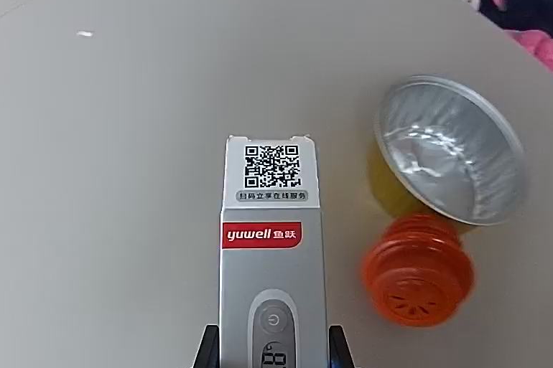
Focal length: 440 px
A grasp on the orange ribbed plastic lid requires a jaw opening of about thirty-nine millimetres.
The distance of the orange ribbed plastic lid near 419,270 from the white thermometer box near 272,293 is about seventy-two millimetres.
